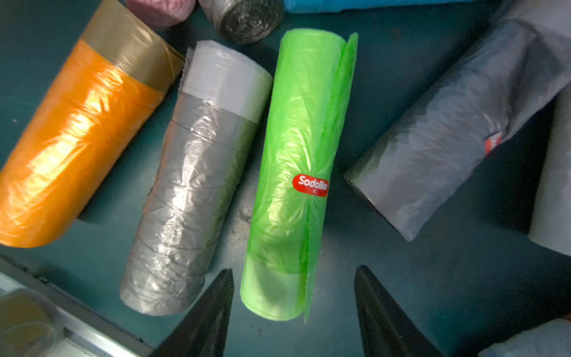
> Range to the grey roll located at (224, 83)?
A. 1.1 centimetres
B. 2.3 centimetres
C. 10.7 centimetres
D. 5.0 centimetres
C. 10.7 centimetres
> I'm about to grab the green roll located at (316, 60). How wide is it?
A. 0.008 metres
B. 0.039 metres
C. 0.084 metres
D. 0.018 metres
B. 0.039 metres
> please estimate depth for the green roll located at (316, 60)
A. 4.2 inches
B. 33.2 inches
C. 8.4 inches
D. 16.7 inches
A. 4.2 inches
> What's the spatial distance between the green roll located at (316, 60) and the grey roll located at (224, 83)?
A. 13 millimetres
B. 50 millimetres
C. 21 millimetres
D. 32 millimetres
B. 50 millimetres
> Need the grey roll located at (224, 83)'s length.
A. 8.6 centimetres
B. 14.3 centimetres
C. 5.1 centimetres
B. 14.3 centimetres
